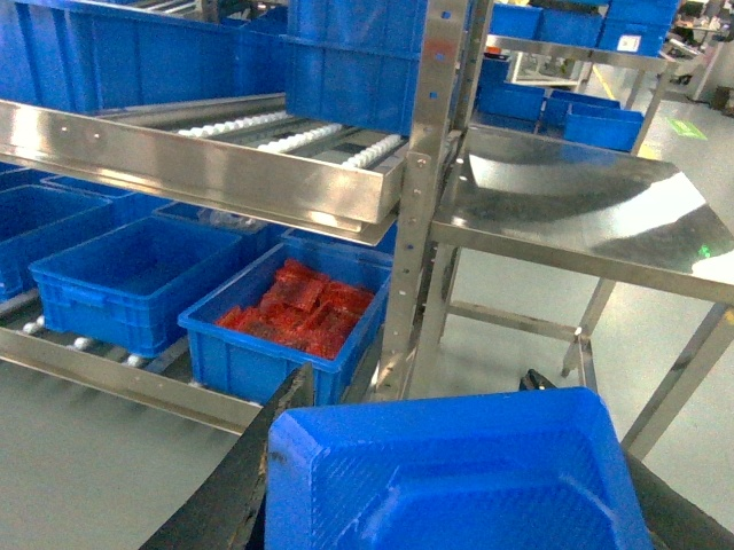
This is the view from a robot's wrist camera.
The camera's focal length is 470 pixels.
Of the two, the spot at 318,329 and the spot at 359,210, the one nearest the camera is the spot at 359,210.
The distance from the camera to the roller-lined stainless-steel bottom shelf at 104,374 is 102.1cm.
The spot at 251,468 sits 6.8cm from the camera.
